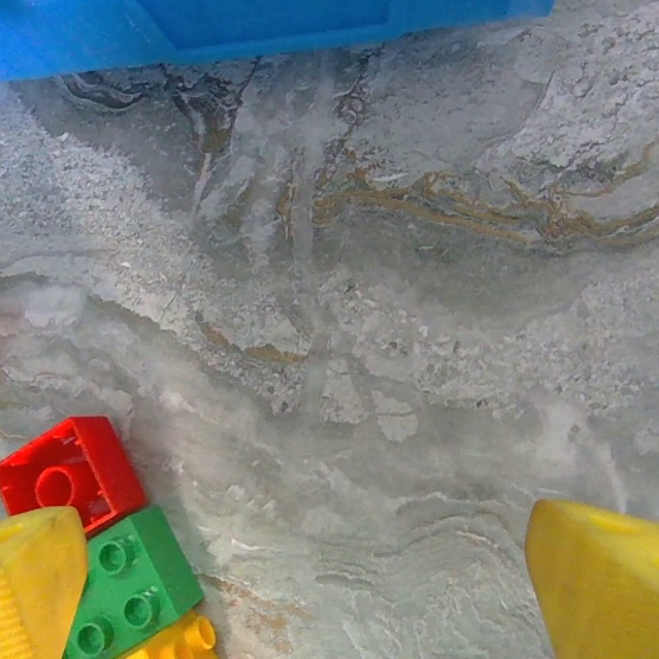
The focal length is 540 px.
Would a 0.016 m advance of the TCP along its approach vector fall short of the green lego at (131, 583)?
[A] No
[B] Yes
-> B
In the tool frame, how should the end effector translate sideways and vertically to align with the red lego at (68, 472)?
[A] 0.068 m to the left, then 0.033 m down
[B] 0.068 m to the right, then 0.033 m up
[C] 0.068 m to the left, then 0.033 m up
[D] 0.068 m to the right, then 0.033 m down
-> A
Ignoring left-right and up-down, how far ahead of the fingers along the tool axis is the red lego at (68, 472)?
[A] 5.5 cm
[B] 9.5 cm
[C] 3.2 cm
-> A
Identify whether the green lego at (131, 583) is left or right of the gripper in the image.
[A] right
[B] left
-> B
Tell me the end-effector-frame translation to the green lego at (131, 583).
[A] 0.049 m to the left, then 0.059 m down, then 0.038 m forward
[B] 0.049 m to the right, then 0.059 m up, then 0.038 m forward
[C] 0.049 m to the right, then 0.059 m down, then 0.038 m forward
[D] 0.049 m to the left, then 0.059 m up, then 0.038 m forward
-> A
